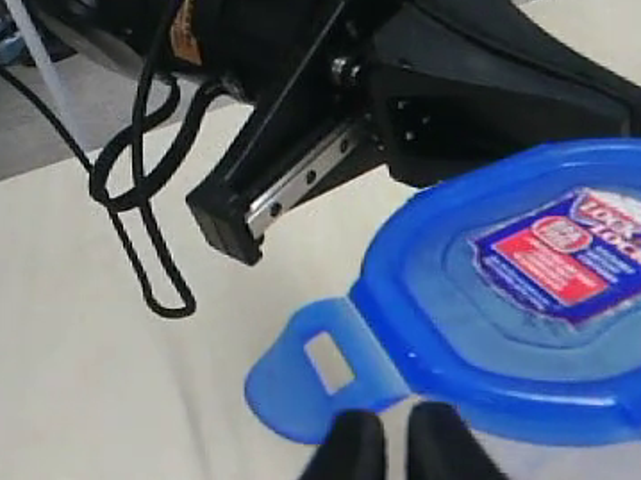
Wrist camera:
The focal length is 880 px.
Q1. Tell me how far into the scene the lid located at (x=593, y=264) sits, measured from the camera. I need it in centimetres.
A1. 16.8

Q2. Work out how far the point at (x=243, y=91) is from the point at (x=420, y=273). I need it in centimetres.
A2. 13.8

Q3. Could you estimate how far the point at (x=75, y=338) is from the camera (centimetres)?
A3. 54.3

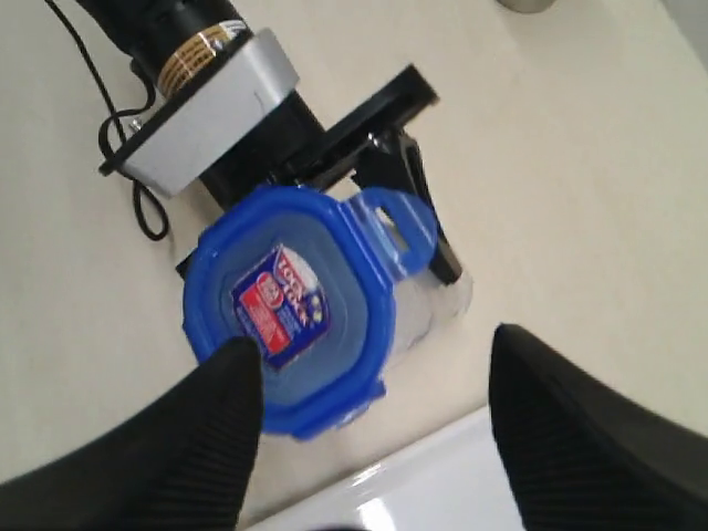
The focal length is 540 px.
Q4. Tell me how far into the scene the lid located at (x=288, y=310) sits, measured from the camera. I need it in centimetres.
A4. 19.2

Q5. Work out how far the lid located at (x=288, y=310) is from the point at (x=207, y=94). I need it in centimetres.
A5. 7.9

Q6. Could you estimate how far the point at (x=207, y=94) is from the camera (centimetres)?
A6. 18.5

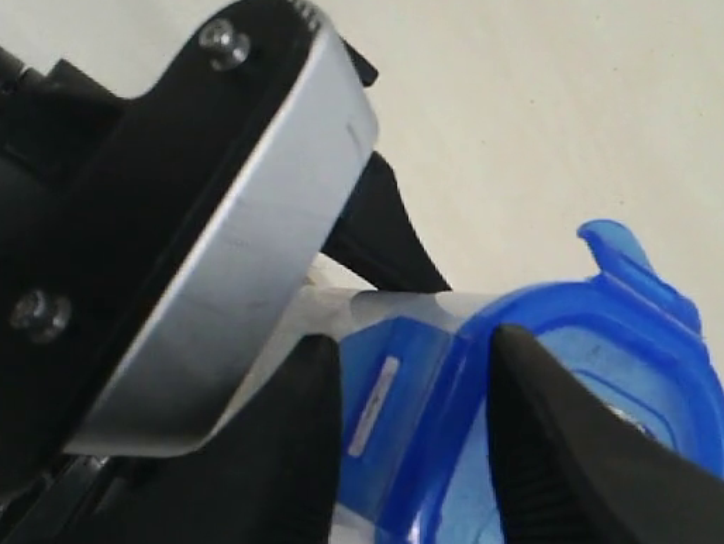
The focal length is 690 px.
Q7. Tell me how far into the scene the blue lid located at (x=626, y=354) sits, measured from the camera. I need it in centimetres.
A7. 14.5

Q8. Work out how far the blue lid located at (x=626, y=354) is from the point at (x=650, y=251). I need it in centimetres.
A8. 26.0

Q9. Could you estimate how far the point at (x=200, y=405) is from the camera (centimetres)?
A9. 10.3

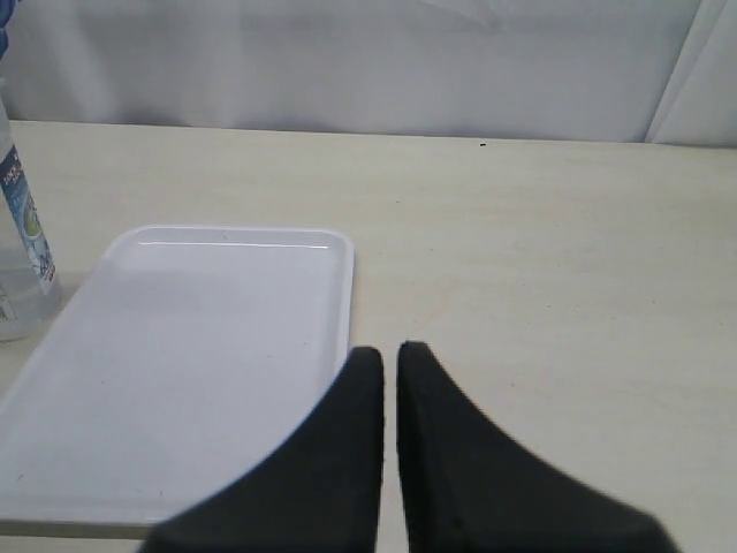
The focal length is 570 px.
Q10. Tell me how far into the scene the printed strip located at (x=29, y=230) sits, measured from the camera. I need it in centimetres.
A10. 38.0

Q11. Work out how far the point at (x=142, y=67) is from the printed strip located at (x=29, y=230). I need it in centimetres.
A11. 36.6

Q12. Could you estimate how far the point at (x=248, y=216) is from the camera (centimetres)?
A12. 53.6

